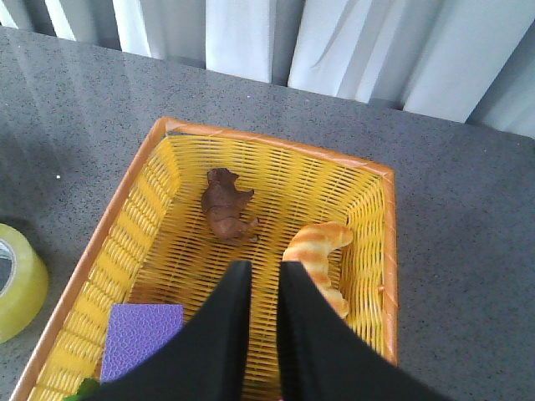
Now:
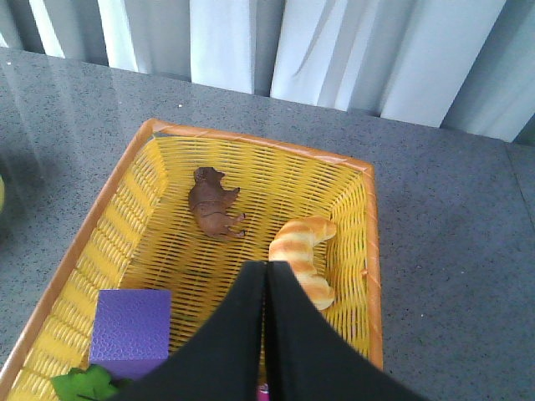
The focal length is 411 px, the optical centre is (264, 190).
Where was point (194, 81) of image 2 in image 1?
[209, 68]
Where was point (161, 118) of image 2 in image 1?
[175, 110]
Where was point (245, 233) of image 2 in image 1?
[258, 237]
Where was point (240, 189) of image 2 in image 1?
[254, 190]
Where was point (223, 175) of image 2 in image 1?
[237, 176]
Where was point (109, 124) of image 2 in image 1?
[121, 115]
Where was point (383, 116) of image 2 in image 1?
[406, 109]
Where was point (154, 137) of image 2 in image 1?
[167, 136]
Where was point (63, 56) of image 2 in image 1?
[74, 38]
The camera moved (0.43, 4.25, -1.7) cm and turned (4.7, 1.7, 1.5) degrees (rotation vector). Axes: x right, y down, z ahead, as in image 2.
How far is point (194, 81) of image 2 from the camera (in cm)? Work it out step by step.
In image 1: (209, 68)
Lens distortion: small
Without the rotation = (209, 68) rotated by (-4.7, -1.7, -1.5) degrees = (195, 105)
Disparity in y = 105 - 81 = 24 px
Pixels from centre = 105 - 190 = -85 px
Depth = (focal length · move down - pixels from centre · move ahead) / disparity = (411 · 4.25 - (-85) · (-1.7)) / 24 = (1746.75 - 144.5) / 24 = 1602.25 / 24 = 66.8 cm
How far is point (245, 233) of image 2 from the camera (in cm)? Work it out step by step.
In image 1: (258, 237)
Lens distortion: small
Without the rotation = (258, 237) rotated by (-4.7, -1.7, -1.5) degrees = (247, 272)
Disparity in y = 272 - 233 = 39 px
Pixels from centre = 272 - 190 = 82 px
Depth = (focal length · move down - pixels from centre · move ahead) / disparity = (411 · 4.25 - 82 · (-1.7)) / 39 = (1746.75 - (-139.4)) / 39 = 1886.15 / 39 = 48.4 cm
